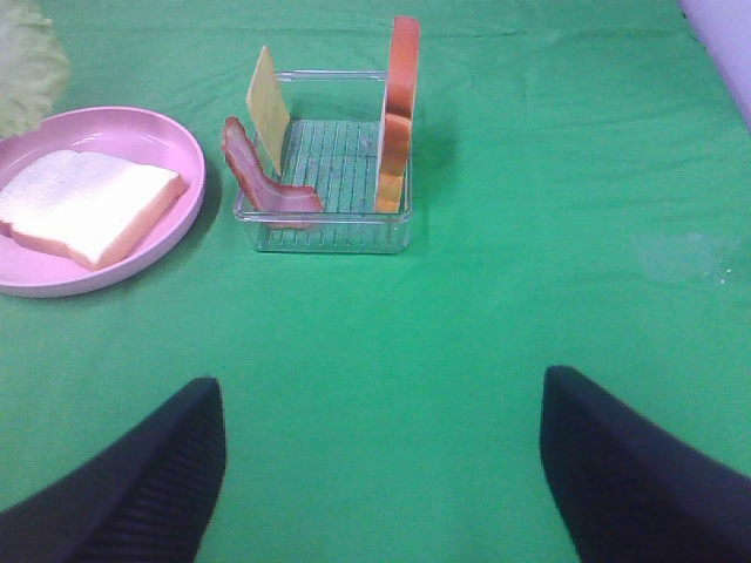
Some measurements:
How far in front of the end effector tip, along its axis, is the bacon @ (266, 194)?
Options: 38 cm | 66 cm
38 cm
Relative to where the hand is now, is the bread @ (85, 208) left or right?
Options: left | right
left
Is the bacon @ (266, 194) found on the right side of the jaws from the camera's view?
Options: No | Yes
No
How far does the TCP still need to travel forward to reach the level of the bread @ (85, 208)?
Options: 9 cm | 17 cm | 36 cm
36 cm
